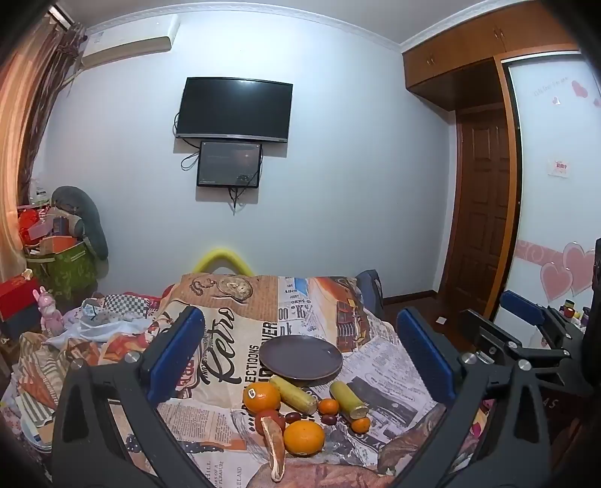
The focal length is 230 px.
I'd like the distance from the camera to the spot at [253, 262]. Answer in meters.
1.558 m

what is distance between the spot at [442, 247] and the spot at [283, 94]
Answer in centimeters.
205.3 cm

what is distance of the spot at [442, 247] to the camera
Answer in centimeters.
208.7 cm

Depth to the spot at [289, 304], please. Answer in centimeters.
73.9 cm

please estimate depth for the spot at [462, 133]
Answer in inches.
67.6 in

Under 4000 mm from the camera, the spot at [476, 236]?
yep

